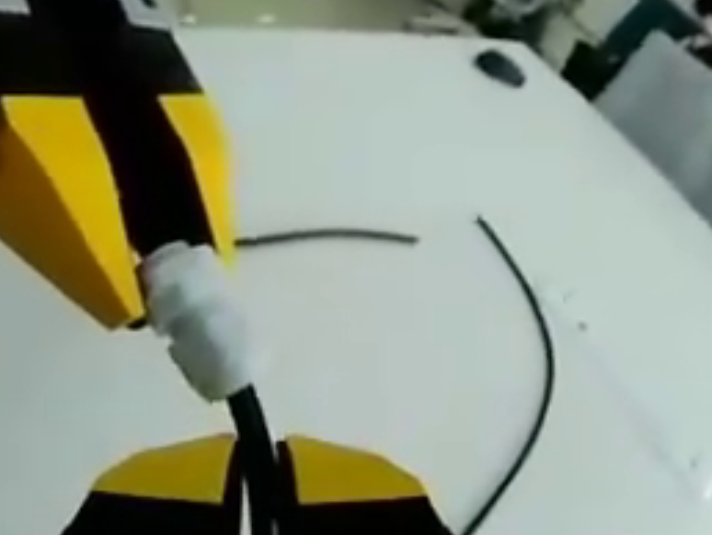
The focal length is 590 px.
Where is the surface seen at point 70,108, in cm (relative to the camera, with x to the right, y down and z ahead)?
(-5.3, -2.9, 9.7)

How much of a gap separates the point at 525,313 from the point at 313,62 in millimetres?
390

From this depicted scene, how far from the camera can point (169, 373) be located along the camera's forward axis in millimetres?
347

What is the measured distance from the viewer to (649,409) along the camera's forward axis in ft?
1.768

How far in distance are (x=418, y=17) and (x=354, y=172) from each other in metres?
2.967

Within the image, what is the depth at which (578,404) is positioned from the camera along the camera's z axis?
1.635 feet

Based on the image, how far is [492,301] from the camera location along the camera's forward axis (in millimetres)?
534

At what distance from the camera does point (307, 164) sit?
54.2 cm

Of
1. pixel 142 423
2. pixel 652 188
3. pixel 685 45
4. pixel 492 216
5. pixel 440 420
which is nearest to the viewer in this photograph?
pixel 142 423

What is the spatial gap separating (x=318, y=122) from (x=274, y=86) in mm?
67

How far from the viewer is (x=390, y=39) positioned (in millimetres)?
836

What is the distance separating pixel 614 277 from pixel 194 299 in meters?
0.658

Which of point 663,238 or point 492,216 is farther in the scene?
point 663,238

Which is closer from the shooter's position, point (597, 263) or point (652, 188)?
point (597, 263)

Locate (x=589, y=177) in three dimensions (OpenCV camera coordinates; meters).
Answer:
(0.356, -0.120, 0.830)

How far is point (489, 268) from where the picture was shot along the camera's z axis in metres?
0.565

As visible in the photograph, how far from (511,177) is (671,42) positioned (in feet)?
2.050

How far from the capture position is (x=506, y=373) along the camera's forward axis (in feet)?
1.586

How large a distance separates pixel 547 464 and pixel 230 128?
41.1 cm

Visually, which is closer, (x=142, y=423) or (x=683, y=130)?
(x=142, y=423)

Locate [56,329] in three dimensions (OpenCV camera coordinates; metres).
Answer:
(-0.181, 0.044, 0.326)

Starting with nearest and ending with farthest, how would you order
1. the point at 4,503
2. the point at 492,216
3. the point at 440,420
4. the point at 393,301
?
the point at 4,503 → the point at 440,420 → the point at 393,301 → the point at 492,216

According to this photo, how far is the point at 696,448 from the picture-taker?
534mm
